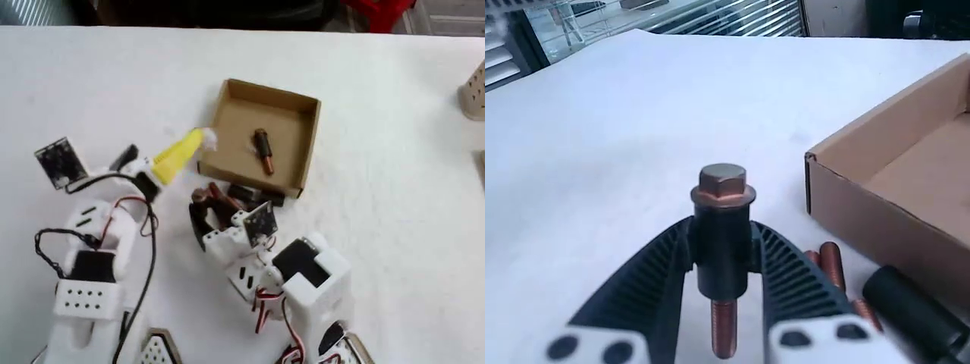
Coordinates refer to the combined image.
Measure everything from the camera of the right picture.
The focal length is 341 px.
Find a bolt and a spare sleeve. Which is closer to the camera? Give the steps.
Bolt: at (722, 185), depth ≈ 11.8 cm
Spare sleeve: at (902, 302), depth ≈ 16.3 cm
Compare the depths: 11.8 < 16.3
Closer: bolt
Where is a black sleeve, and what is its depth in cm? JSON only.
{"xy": [720, 257], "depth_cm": 12.4}
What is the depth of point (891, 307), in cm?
16.5
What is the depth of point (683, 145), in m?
0.332
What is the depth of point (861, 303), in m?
0.171
